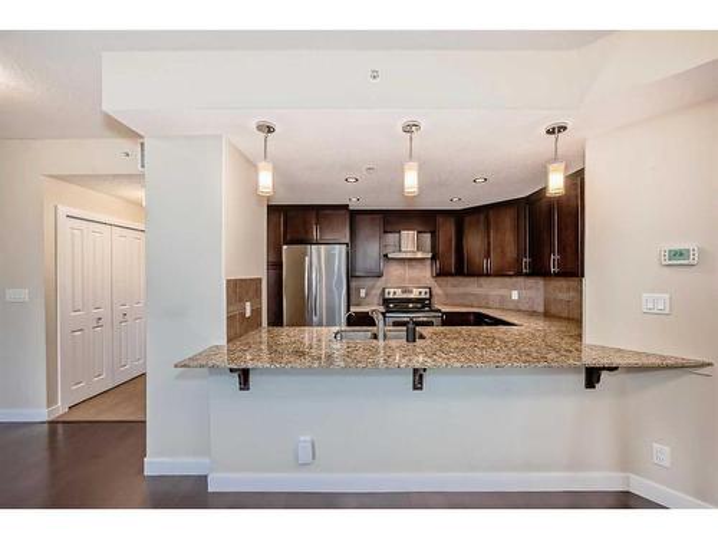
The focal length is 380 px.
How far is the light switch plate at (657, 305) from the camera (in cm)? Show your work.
Edge pixels: (641, 303), (670, 303)
Actual span ~ 15.9 cm
Apparent span = 670 - 641 = 29 px
Distance = focal length * actual span / apparent span = 380 * 15.9 / 29 = 208.3 cm
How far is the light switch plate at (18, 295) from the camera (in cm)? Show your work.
Edge pixels: (4, 295), (29, 295)
Actual span ~ 21.8 cm
Apparent span = 29 - 4 = 25 px
Distance = focal length * actual span / apparent span = 380 * 21.8 / 25 = 331.4 cm
